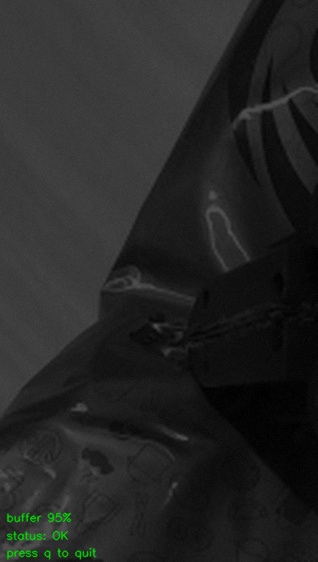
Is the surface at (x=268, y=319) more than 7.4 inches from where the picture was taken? No
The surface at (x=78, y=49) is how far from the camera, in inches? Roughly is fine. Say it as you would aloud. Six inches
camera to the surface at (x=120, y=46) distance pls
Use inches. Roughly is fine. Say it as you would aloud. Six inches
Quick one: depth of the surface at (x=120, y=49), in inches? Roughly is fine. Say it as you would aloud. Six inches
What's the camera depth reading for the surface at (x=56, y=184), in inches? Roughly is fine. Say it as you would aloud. Six inches
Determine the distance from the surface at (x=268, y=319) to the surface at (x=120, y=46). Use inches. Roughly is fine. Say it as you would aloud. Four inches
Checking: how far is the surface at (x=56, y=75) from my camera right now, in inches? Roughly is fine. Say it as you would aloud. Six inches
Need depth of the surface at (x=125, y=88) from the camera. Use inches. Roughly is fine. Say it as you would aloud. Six inches
